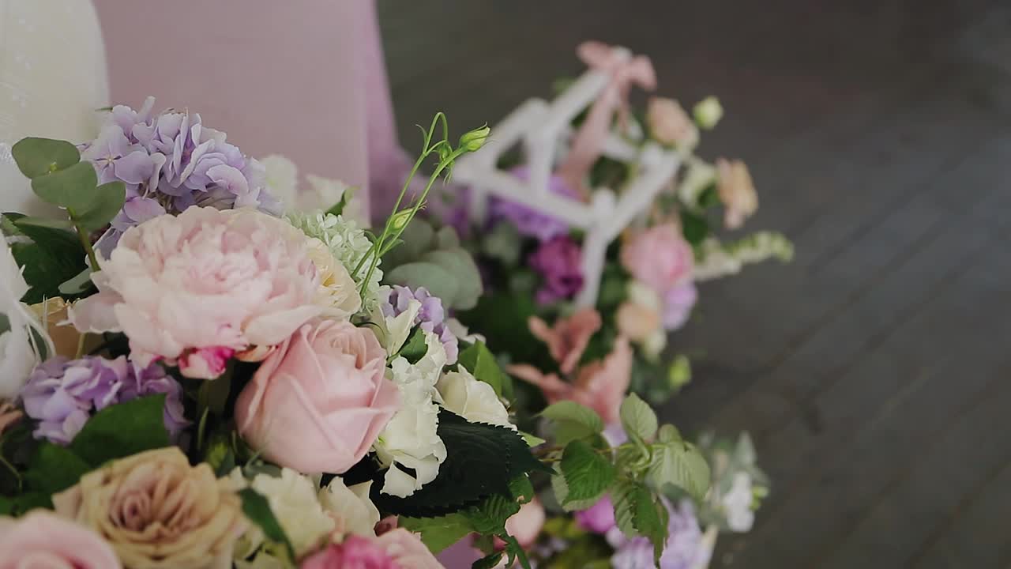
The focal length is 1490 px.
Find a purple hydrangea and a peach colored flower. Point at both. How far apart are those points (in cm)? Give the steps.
Purple hydrangea: pixel (172, 166), depth ≈ 79.4 cm
Peach colored flower: pixel (202, 287), depth ≈ 68.2 cm
Offset across the image ≈ 7.5 cm
Depth offset = 79.4 - 68.2 = 11.2 cm
Total distance = sqrt(offset across the image^2 + depth offset^2) = sqrt(7.5^2 + 11.2^2) = 13.5 cm
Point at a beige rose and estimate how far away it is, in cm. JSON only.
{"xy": [158, 511], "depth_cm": 65.0}
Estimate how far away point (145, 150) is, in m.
0.80
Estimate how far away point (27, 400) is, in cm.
69.0
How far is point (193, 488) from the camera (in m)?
0.65
